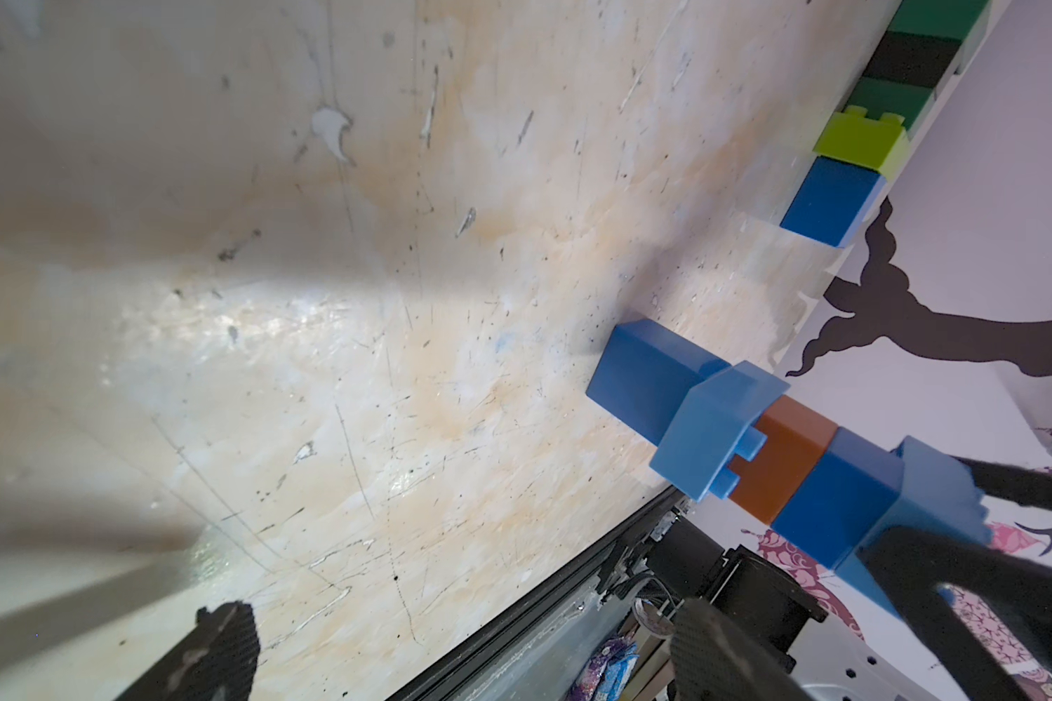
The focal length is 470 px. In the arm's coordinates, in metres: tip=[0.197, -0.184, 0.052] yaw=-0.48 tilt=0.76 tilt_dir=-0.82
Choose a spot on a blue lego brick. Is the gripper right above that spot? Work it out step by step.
Blue lego brick: pixel (713, 432)
Where the gripper would land: (345, 491)
Offset right in the picture ≈ 0.104 m
Offset up in the picture ≈ -0.015 m, after correcting for the viewing angle (in raw pixels, the point is above the landing spot)
Picture right, in the arm's axes = (cos(yaw), sin(yaw)) = (cos(-0.48), sin(-0.48)) = (0.887, -0.462)
Picture up, in the arm's axes = (-sin(yaw), cos(yaw)) = (0.462, 0.887)
Move = offset right × picture right + offset up × picture up = 0.104 × (0.887, -0.462) + (-0.015) × (0.462, 0.887) = (0.085, -0.061) m
Target = tip + move = (0.197, -0.184) + (0.085, -0.061) = (0.282, -0.245) m
Length of the move = √(0.085² + (-0.061)²) = 0.105 m
Lined up (within 0.02 m)? 0.105 ≥ 0.02, so no
